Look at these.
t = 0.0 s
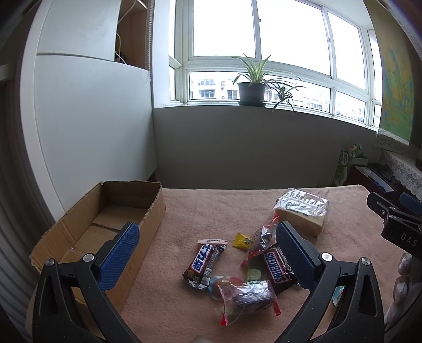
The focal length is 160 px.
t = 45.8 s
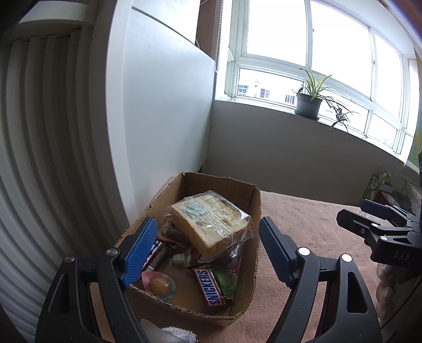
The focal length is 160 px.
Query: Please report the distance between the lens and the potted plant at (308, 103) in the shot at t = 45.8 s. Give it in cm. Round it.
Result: 63 cm
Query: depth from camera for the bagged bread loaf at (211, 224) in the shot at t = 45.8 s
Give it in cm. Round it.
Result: 22 cm
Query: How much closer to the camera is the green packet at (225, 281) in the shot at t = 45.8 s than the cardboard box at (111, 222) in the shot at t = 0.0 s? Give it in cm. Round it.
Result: 10 cm
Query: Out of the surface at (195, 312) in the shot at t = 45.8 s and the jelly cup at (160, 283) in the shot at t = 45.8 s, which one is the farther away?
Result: The jelly cup at (160, 283) in the shot at t = 45.8 s
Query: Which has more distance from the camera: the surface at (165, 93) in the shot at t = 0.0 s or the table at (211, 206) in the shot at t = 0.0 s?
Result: The surface at (165, 93) in the shot at t = 0.0 s
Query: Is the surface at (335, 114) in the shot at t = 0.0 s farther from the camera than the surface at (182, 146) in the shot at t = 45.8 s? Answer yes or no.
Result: Yes
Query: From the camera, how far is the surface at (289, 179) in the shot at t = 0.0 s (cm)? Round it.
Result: 86 cm
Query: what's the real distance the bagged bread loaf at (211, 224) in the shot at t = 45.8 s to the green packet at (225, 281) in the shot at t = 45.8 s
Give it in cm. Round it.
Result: 8 cm
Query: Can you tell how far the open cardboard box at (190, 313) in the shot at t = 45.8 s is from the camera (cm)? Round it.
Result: 11 cm
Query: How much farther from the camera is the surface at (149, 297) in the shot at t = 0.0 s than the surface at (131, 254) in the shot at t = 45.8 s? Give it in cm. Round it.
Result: 9 cm
